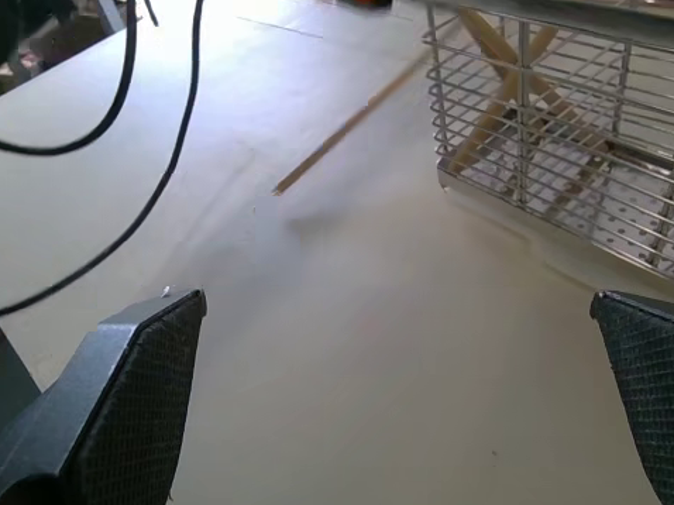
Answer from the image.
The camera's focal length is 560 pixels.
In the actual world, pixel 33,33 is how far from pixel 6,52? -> ~2.7 centimeters
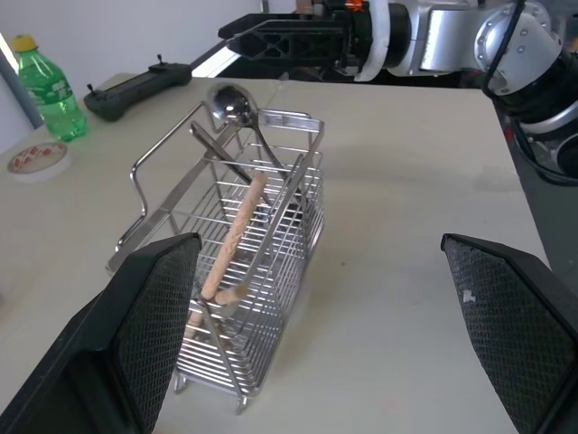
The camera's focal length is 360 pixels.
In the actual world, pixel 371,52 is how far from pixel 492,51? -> ~9.3 centimeters
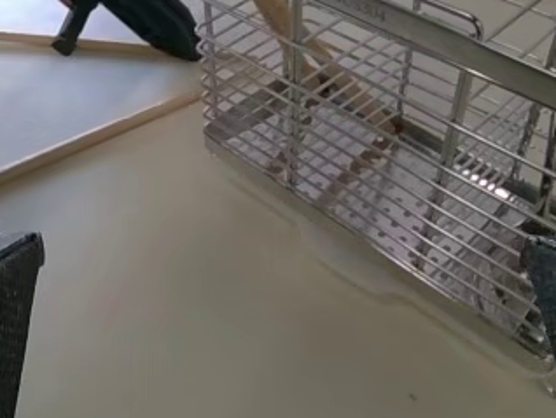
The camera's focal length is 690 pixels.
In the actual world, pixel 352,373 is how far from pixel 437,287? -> ~5.7 centimeters
